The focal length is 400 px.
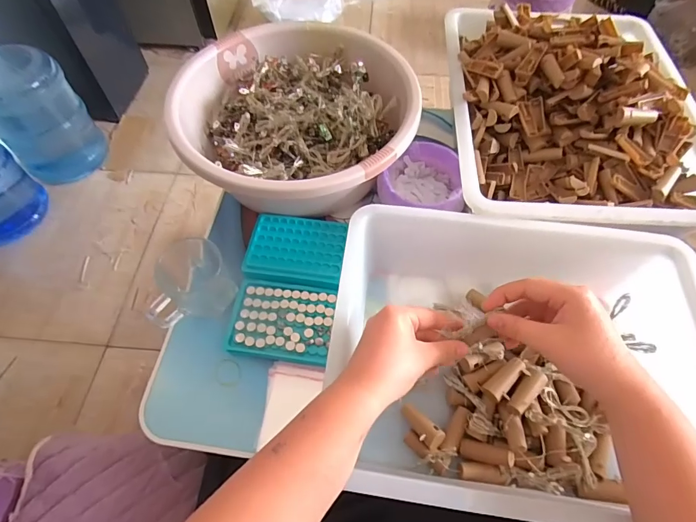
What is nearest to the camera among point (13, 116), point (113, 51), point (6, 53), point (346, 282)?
point (346, 282)

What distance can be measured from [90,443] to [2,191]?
94.3cm

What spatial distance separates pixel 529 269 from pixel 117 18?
1.790m

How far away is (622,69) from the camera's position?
49.4 cm

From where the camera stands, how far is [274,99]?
57.4cm

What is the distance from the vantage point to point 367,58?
0.595 meters

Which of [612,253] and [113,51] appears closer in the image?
[612,253]

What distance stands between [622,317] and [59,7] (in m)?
2.143

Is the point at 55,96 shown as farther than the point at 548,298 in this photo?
Yes

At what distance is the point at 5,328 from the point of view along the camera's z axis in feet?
3.412

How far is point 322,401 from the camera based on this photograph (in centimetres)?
30.8

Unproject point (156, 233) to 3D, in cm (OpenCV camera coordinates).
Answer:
(-57.2, -8.3, 119.6)

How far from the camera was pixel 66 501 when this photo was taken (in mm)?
466

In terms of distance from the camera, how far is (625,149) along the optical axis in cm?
50.3

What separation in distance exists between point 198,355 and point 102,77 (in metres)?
1.564

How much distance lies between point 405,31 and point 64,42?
4.143 feet

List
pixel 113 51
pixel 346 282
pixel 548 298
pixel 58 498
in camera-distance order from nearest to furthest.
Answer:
pixel 548 298 < pixel 346 282 < pixel 58 498 < pixel 113 51

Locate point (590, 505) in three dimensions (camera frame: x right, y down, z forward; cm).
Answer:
(18.9, 19.0, 31.2)

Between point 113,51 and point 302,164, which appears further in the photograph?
point 113,51

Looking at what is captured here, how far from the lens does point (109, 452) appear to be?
497mm

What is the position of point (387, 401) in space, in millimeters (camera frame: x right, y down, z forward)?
(31, 112, 317)

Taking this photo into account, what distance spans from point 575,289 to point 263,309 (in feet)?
1.103

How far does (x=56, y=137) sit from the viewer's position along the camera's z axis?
121.0 cm
